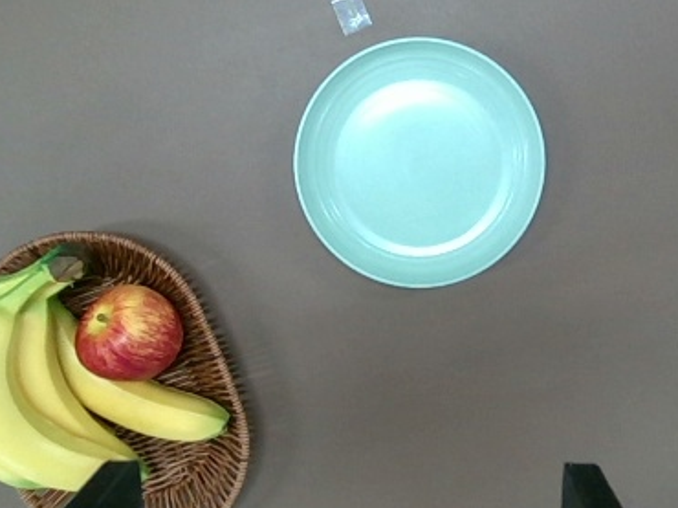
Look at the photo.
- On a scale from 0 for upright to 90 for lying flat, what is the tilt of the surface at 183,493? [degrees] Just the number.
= 67
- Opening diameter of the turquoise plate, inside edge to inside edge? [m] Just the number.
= 0.19
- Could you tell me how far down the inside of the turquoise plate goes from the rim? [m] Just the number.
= 0.02
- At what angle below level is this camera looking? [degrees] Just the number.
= 79
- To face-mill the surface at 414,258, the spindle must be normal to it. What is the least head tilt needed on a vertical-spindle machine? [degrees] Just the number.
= 29
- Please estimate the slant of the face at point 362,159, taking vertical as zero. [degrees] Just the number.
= 88
